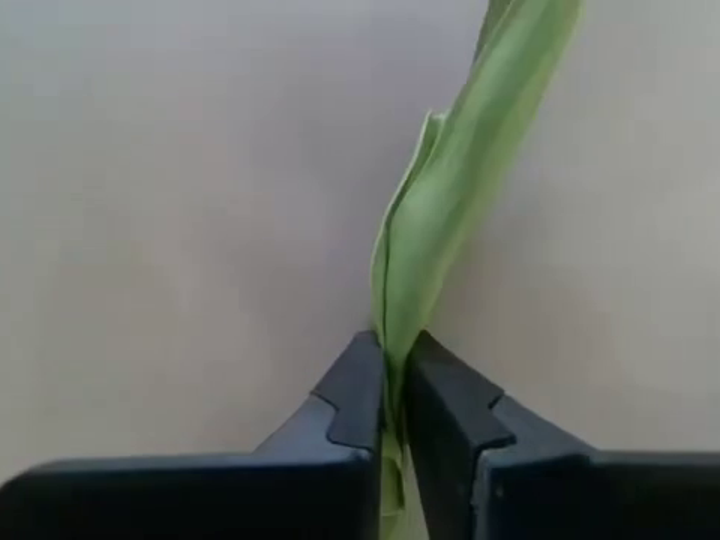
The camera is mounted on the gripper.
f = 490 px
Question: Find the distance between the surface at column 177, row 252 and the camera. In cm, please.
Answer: around 11.5 cm

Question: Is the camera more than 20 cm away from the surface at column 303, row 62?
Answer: no

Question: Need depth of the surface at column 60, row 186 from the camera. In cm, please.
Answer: around 12.2 cm

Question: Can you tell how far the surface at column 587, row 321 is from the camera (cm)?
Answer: around 10.1 cm

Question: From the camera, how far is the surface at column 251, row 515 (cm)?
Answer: around 3.6 cm

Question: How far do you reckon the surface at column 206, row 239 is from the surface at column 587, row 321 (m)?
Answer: around 0.086 m

